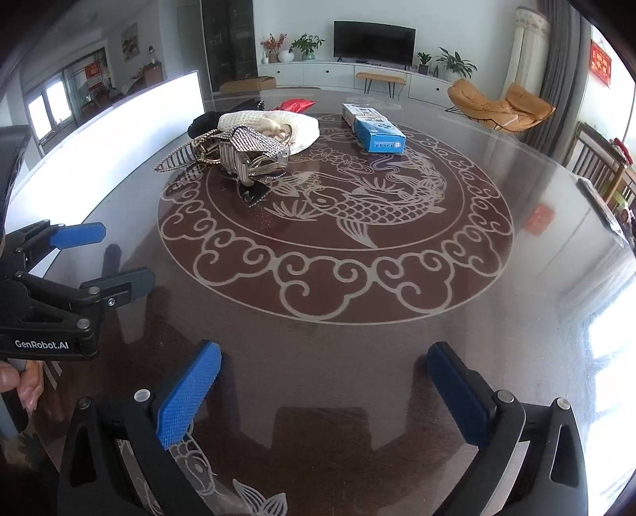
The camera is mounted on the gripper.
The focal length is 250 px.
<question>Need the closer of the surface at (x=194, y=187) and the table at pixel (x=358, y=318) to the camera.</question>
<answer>The nearer one is the table at pixel (x=358, y=318).</answer>
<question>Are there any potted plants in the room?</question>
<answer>Yes, near the back wall.</answer>
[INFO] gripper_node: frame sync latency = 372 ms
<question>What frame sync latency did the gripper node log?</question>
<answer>372 ms</answer>
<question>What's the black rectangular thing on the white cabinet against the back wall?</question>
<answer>It's a flat-screen TV.</answer>
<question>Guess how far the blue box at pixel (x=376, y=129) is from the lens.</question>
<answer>219 mm.</answer>
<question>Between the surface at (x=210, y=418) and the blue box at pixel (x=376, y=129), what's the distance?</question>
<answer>Roughly 275 mm in a straight line.</answer>
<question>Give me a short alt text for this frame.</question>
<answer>Gripper jaws with blue pads over a glossy brown table with a fish design, in a bright living room.</answer>
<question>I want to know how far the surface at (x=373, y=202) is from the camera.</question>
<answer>Maybe 181 mm.</answer>
